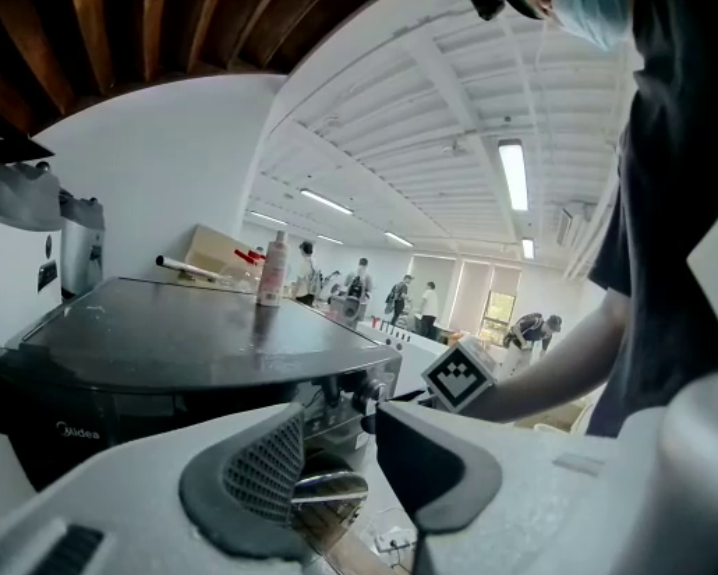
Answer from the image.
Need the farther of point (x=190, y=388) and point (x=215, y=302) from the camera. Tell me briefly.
Probably point (x=215, y=302).

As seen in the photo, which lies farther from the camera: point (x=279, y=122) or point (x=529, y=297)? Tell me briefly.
Point (x=529, y=297), by depth.

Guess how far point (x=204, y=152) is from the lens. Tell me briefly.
It's 1.10 m away.

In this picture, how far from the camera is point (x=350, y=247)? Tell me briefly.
Estimated at 5.16 m.

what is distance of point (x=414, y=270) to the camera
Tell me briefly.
It's about 4.81 m away.

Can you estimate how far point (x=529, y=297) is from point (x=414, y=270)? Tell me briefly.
About 2.58 m, straight-line.

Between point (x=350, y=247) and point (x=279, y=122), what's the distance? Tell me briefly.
Straight line: 3.49 m.

